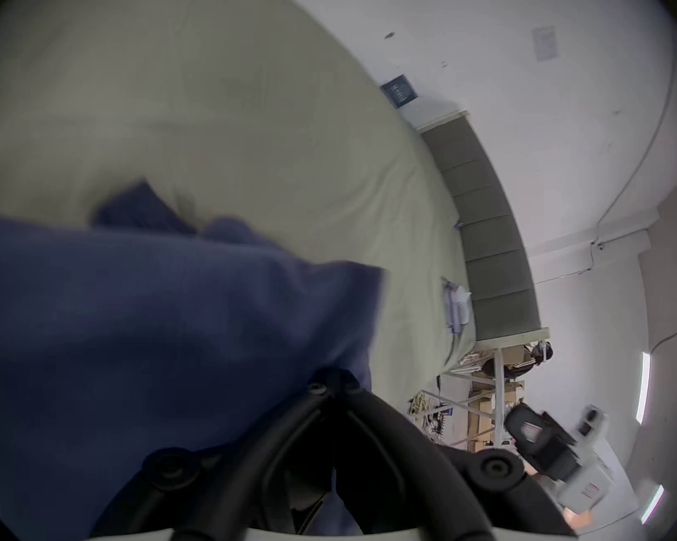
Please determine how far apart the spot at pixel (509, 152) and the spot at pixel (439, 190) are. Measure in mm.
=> Approximately 1060 mm.
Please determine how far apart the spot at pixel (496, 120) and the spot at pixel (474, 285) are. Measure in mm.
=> Approximately 1094 mm.
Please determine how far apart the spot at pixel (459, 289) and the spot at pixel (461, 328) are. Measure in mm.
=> Approximately 124 mm.
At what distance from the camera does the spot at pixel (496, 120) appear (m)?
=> Looks like 1.036 m.
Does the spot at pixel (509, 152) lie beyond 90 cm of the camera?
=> Yes
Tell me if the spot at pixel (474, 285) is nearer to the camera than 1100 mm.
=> Yes
